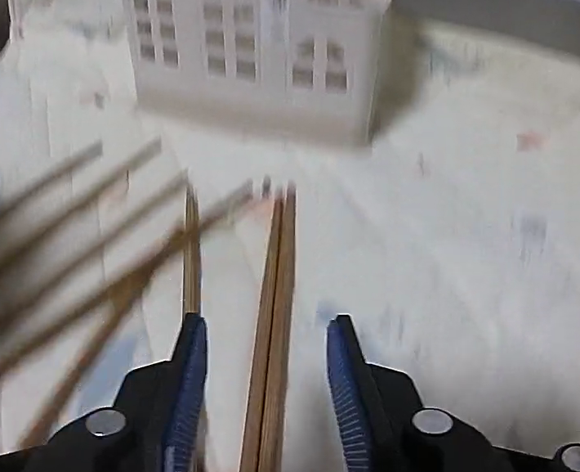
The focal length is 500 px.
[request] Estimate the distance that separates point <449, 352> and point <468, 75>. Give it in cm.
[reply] 25.1 cm.
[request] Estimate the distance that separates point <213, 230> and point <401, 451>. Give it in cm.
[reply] 22.0 cm.
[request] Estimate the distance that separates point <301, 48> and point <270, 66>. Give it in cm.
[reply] 2.6 cm.
